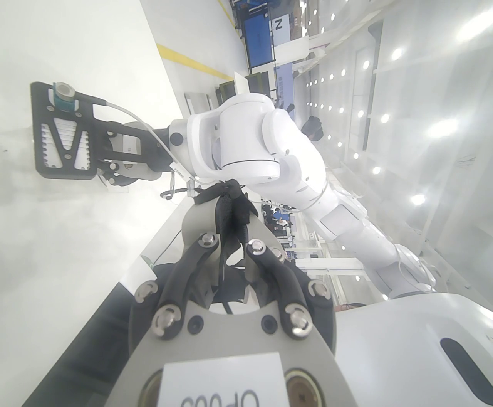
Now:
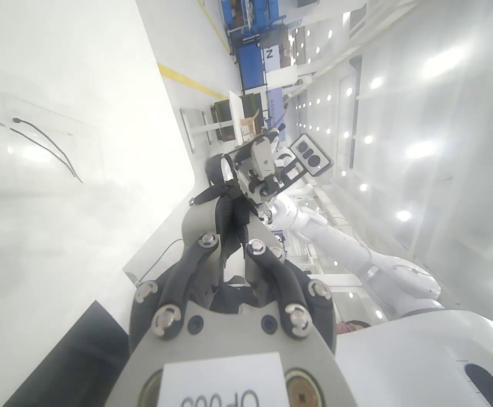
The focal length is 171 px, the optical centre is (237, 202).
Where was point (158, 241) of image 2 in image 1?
[168, 227]
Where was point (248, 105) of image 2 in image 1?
[255, 86]
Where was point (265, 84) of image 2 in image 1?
[273, 60]
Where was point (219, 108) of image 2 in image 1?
[224, 90]
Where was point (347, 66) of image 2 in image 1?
[365, 34]
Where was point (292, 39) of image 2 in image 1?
[304, 5]
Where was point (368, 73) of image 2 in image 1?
[388, 42]
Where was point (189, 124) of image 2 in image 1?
[194, 110]
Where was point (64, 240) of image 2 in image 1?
[88, 233]
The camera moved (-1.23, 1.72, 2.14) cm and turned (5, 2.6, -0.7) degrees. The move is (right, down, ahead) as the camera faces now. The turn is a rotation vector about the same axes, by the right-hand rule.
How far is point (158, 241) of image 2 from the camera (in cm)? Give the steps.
In image 1: (168, 227)
Lens distortion: small
Without the rotation = (168, 227) rotated by (-5, -2.6, 0.7) degrees = (157, 242)
Parallax in x = 157 - 158 = -1 px, too small to triangulate
Depth ≈ 137.6 cm
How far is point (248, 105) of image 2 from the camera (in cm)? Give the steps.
In image 1: (255, 86)
Lens distortion: small
Without the rotation = (255, 86) rotated by (-5, -2.6, 0.7) degrees = (248, 107)
Parallax in y = 107 - 105 = 2 px, too small to triangulate
Depth ≈ 289.1 cm
